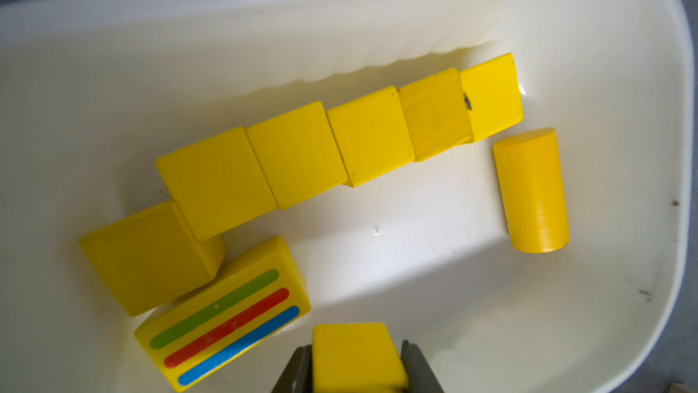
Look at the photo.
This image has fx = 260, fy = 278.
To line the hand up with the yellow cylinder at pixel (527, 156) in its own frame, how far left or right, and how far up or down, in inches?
right: 4, up: 2
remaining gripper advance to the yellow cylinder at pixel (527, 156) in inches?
3
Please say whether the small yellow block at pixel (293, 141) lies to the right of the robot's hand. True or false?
false
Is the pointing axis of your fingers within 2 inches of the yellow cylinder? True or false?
false
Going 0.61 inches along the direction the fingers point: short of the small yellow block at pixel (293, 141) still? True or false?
true
